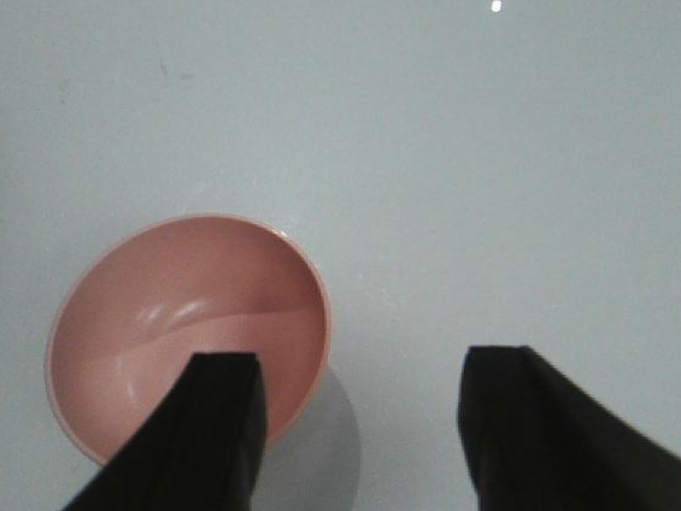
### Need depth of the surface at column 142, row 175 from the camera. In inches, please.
Roughly 15.8 inches.

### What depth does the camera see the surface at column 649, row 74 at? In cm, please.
Roughly 43.6 centimetres.

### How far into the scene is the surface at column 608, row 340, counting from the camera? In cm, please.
I'd estimate 33.7 centimetres.

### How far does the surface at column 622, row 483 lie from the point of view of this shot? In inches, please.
2.8 inches, roughly.

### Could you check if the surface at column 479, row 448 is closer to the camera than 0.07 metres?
No

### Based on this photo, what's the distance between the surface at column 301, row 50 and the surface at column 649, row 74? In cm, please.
Straight line: 26.1 centimetres.

